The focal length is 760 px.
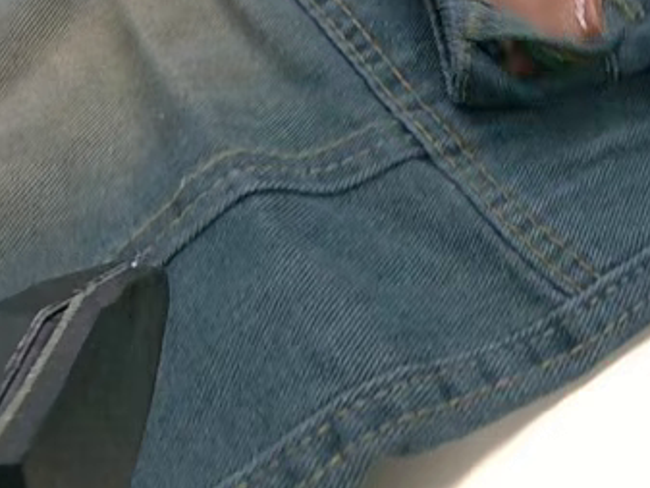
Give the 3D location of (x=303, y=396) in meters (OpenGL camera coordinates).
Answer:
(-0.005, -0.033, -0.166)

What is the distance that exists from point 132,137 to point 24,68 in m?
0.051

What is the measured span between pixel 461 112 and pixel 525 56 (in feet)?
0.072

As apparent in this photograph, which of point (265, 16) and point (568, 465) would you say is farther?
point (265, 16)

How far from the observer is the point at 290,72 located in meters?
0.219

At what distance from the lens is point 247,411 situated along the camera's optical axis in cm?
16.9

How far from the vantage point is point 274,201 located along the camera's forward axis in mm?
199

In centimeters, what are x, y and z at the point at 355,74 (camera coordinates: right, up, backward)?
(0.9, 4.8, -21.5)

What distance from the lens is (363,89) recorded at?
0.696 feet

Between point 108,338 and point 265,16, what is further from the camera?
point 265,16

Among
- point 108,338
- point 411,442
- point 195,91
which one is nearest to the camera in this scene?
point 108,338

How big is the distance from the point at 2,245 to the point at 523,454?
0.482 ft

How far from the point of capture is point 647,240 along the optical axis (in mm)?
178

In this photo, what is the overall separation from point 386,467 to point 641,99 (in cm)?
11.4

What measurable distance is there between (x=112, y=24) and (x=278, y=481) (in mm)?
158

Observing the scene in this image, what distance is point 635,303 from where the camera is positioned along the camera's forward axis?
0.571 ft

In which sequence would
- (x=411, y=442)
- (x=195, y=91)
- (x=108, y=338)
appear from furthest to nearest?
(x=195, y=91), (x=411, y=442), (x=108, y=338)

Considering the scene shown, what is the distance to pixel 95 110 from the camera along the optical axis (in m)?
0.230

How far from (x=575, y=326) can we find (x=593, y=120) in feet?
0.186

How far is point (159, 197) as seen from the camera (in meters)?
0.209

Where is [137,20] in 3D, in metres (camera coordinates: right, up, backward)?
(-0.058, 0.070, -0.243)

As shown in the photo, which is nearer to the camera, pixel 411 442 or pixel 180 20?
pixel 411 442

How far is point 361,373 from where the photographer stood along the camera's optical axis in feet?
0.546
